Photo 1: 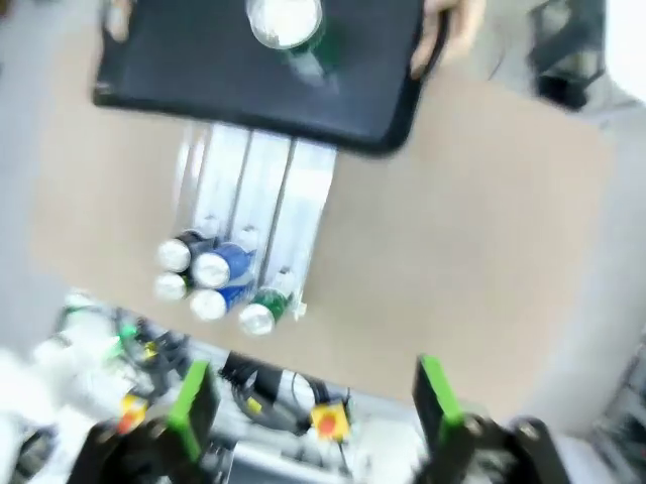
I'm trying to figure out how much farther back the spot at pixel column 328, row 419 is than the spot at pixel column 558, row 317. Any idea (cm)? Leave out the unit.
16.7
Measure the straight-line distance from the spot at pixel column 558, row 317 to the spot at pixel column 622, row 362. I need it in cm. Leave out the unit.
150.2
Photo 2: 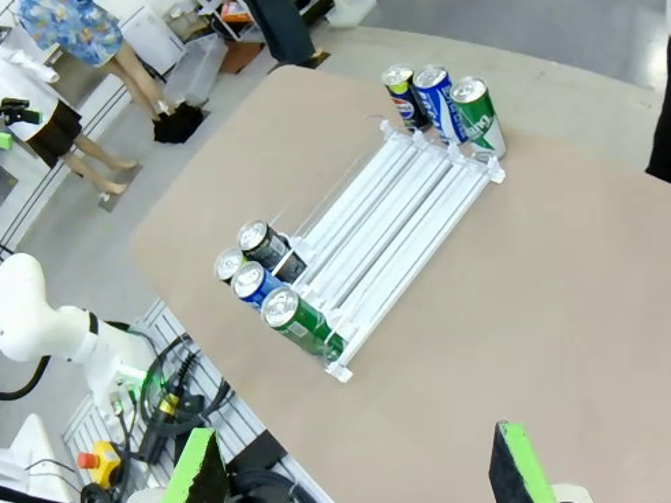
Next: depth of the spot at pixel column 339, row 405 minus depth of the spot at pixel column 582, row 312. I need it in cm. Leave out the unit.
9.8
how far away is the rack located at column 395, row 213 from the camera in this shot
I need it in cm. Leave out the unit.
75.3
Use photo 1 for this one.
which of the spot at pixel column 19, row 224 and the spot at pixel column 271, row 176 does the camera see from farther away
spot at pixel column 19, row 224
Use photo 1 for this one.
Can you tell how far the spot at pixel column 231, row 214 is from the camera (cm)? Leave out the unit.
61.4
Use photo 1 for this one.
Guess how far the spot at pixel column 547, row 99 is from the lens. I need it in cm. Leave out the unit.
121.5
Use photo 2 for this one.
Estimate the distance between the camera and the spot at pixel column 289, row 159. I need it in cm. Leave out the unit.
96.4
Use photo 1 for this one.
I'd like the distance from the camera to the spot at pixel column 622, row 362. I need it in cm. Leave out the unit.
142.2
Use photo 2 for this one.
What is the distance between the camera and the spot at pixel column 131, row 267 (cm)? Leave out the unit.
270.1
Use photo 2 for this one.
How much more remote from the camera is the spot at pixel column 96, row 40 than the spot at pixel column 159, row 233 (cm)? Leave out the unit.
151.6
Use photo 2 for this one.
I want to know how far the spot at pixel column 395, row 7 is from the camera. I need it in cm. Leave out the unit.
278.6
